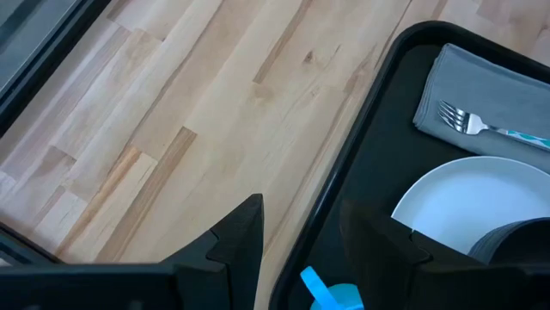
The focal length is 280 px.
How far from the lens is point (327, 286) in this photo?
1.045ft

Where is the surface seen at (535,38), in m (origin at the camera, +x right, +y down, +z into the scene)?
(0.367, -0.171, 0.392)

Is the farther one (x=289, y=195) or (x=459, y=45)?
(x=459, y=45)

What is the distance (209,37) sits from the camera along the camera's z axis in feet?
1.235

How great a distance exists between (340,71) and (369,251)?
1.091ft

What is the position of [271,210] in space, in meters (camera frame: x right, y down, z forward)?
(-0.007, 0.062, 0.334)

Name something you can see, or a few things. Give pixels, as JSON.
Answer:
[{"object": "cup", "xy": [345, 297]}]

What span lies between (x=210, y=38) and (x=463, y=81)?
1.131ft

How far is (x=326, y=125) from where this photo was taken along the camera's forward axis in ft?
1.173

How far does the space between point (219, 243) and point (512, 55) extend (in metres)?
0.475

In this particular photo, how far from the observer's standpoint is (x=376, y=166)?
0.348 metres

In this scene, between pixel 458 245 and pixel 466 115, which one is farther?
pixel 466 115

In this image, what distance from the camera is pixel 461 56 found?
37.1 cm

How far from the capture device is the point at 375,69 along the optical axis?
14.80 inches

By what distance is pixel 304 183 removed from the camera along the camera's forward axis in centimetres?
34.2

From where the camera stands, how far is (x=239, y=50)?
14.73 inches

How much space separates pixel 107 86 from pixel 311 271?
0.336 meters
